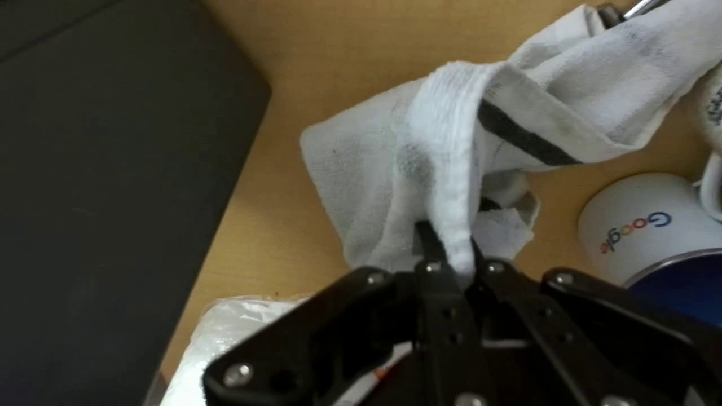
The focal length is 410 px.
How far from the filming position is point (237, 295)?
44.0cm

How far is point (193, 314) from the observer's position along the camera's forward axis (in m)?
0.47

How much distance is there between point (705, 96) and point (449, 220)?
0.643 feet

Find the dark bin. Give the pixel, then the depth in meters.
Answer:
[124,197], 0.149 meters

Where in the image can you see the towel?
(442, 135)

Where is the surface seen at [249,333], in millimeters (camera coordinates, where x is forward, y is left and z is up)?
(414, 115, -129)

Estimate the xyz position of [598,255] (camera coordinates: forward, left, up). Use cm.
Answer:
(30.7, -17.4, -3.7)

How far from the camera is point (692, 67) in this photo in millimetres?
219

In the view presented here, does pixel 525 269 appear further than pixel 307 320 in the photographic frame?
Yes

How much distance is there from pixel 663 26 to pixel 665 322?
0.18 m

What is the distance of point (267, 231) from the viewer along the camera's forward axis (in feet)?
1.23

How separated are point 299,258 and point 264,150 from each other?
0.12 metres

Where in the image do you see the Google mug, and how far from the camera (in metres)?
(626, 220), 0.292 metres

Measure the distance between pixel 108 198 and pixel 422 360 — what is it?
4.70 inches

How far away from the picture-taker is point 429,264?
0.13m

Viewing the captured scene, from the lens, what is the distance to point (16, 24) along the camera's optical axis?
0.14m

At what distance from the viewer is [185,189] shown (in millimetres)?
177

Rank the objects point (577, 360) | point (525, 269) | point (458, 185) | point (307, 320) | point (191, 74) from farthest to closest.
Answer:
point (525, 269) → point (191, 74) → point (458, 185) → point (307, 320) → point (577, 360)

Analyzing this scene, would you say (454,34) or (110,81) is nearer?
(110,81)

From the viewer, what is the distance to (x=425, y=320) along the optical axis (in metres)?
0.10
